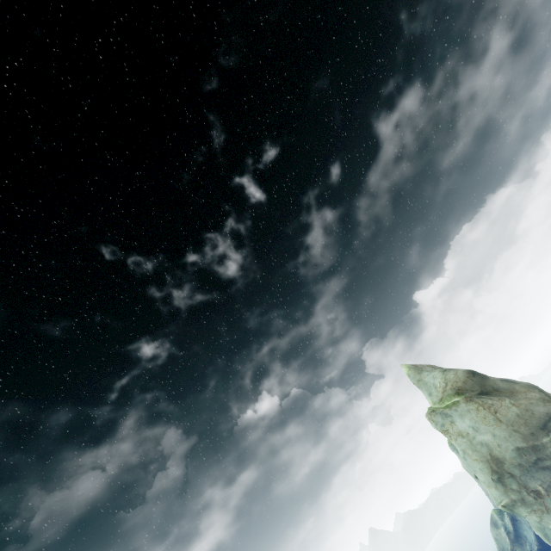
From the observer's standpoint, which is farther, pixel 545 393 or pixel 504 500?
pixel 545 393

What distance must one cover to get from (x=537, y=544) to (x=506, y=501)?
17721mm

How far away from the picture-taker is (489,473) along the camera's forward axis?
97.3 ft

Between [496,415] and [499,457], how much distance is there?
415 cm

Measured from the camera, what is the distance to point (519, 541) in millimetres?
37812

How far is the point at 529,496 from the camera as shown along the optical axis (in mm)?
27516

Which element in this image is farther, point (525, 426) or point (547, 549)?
point (547, 549)

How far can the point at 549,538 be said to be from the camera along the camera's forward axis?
2703 centimetres

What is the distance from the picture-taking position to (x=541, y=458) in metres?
27.8

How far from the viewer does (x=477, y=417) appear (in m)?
32.3

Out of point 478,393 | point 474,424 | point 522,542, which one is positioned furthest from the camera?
point 522,542

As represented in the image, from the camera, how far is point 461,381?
35625 millimetres

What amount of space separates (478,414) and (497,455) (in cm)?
408

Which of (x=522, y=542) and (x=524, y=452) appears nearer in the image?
(x=524, y=452)

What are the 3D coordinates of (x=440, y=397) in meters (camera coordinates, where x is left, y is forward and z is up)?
(-21.79, 36.41, -16.10)

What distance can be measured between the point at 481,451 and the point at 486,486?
11.3 ft

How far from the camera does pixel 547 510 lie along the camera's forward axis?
26.3 m

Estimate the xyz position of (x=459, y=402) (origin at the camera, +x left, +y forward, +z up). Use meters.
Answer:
(-22.87, 34.28, -15.80)

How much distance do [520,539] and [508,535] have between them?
1298mm

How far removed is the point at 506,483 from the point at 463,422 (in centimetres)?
614

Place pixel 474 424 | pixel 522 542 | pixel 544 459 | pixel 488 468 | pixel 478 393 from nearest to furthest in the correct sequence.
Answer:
pixel 544 459
pixel 488 468
pixel 474 424
pixel 478 393
pixel 522 542

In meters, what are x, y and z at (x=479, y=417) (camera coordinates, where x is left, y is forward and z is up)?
(-23.80, 32.06, -16.58)

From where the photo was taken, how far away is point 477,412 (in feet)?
107
